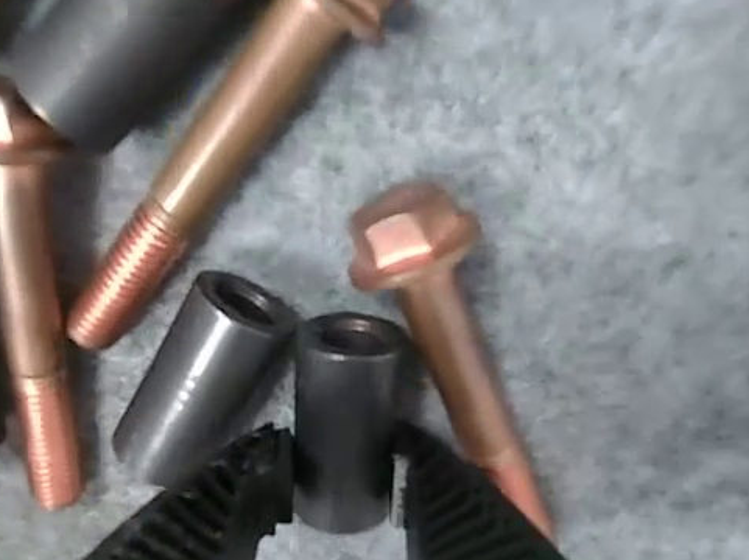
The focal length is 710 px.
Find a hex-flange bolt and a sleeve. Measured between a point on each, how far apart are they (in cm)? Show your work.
Hex-flange bolt: pixel (433, 325), depth: about 11.0 cm
Sleeve: pixel (348, 397), depth: about 11.1 cm
Difference in the image plane: about 1.7 cm
Depth difference = 11.1 - 11.0 = 0.1 cm
Straight-line distance = sqrt(difference in the image plane^2 + depth difference^2) = sqrt(1.7^2 + 0.1^2) = 1.7 cm
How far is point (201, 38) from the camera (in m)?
0.098
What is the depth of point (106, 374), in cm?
12.8
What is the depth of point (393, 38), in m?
0.101
